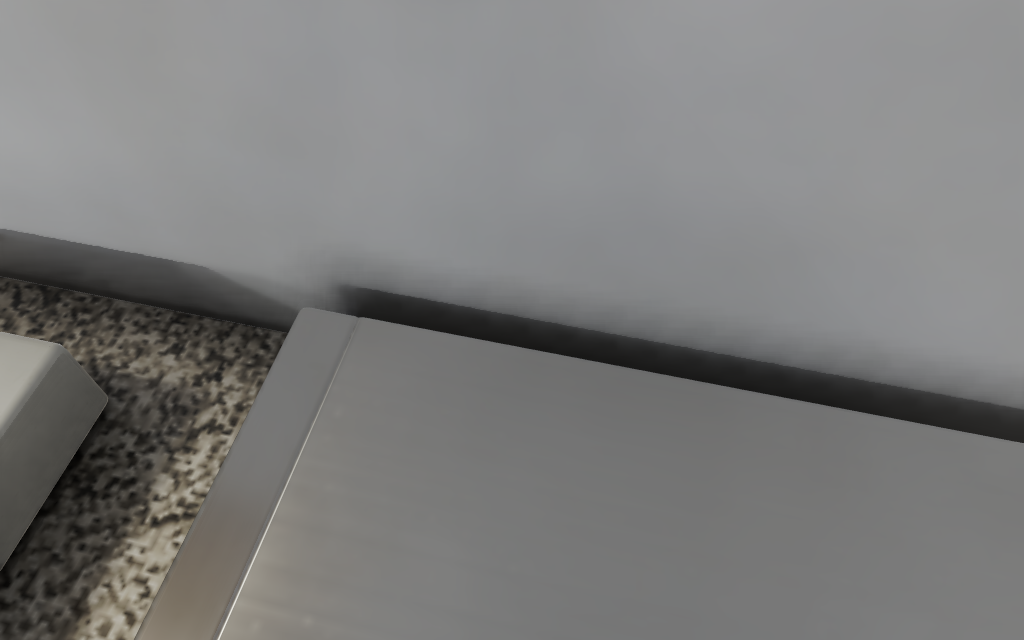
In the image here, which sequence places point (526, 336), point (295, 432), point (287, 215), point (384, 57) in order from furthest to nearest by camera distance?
point (526, 336), point (287, 215), point (295, 432), point (384, 57)

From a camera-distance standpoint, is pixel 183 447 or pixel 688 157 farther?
pixel 183 447

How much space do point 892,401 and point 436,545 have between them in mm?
275

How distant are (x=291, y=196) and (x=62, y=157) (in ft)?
0.470

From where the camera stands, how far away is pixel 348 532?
37.0cm

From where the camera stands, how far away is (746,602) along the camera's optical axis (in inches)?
13.72

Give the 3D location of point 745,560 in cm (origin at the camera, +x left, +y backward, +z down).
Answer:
(-11.2, -36.0, 11.5)

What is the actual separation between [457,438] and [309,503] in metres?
0.082

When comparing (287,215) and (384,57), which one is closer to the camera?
(384,57)

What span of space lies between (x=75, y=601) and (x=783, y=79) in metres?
0.450

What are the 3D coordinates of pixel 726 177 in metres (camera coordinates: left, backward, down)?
(-0.096, -0.334, -0.064)

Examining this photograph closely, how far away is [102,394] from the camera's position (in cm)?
47.7

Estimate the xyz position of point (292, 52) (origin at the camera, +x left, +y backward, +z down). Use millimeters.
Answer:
(98, -335, -120)

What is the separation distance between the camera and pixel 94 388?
1.535 feet

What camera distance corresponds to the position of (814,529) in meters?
0.369

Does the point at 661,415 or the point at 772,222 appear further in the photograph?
the point at 661,415

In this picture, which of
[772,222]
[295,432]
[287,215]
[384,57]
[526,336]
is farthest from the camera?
[526,336]

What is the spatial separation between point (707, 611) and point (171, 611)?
0.816 ft

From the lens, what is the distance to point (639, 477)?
0.386 meters

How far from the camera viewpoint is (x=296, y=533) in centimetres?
37.0

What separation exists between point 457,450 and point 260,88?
20.5 cm

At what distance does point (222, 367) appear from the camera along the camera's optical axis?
51.2 centimetres

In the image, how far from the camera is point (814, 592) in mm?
351
